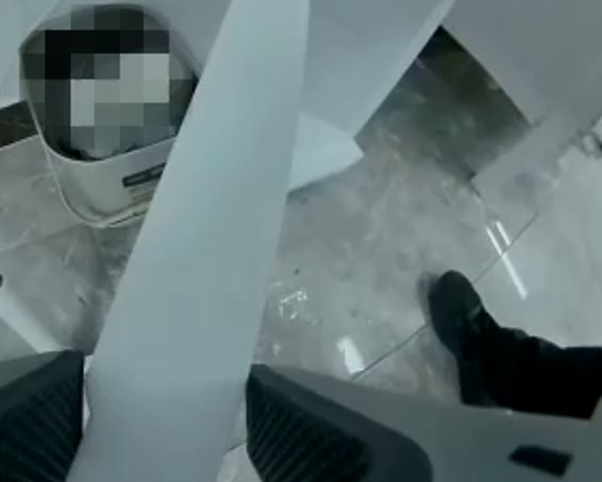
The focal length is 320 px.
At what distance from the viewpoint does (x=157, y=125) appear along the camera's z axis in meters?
0.327

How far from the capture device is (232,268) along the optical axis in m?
0.103

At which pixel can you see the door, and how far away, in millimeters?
(196, 234), 99 millimeters

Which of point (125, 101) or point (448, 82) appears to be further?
point (448, 82)

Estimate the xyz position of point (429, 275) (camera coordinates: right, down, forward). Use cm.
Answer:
(24.6, 6.5, 65.2)

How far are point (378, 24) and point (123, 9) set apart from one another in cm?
35.3

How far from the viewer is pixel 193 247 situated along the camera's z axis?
9.8 centimetres

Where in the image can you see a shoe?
(474,320)

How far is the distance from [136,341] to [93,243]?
0.425 meters

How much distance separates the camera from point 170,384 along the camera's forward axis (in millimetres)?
90

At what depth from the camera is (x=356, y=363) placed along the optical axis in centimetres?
53.5

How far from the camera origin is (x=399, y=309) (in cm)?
59.9

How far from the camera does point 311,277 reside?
1.811 feet

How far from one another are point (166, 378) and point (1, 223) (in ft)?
1.678

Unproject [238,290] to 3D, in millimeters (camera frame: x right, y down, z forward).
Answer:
(-19, 16, 102)

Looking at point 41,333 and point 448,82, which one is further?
point 448,82

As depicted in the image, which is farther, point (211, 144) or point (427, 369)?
point (427, 369)

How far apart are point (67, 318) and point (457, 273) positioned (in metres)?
0.671

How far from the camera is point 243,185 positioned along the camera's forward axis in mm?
108
